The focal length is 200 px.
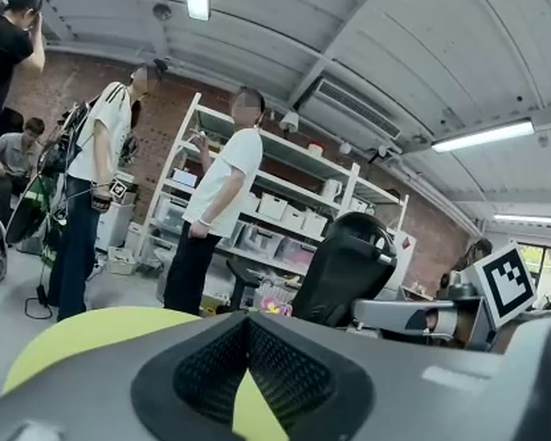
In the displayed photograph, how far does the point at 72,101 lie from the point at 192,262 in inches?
123.39

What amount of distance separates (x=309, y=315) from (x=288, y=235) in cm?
162.7

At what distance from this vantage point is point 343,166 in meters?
2.95

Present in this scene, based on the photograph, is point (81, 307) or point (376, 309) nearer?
point (376, 309)

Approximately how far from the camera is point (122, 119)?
78.8 cm

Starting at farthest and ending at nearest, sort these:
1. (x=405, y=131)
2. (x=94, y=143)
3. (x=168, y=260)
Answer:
(x=405, y=131), (x=168, y=260), (x=94, y=143)

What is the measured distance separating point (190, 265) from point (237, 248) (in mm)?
993

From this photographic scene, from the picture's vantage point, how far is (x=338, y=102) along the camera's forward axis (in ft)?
6.96

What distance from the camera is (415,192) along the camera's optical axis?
11.692 ft

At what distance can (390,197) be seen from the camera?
98.90 inches

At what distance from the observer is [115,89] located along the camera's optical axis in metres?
0.72

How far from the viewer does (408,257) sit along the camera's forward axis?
2794mm

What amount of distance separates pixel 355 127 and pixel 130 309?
296.2cm

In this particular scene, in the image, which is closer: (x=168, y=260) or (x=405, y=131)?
(x=168, y=260)

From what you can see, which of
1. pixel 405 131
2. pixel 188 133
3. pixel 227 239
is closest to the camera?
pixel 227 239

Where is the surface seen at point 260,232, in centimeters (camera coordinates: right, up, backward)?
(-15.2, -12.1, -201.9)

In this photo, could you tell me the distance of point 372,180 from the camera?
10.430 ft

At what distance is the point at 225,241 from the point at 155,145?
5.191 ft

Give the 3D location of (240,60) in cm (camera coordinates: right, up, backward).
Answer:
(-39.2, 209.8, -216.2)

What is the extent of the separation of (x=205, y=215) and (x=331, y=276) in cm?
61.9

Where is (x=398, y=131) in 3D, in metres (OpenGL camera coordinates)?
(1.617, 1.132, -2.331)

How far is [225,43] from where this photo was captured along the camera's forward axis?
1883mm
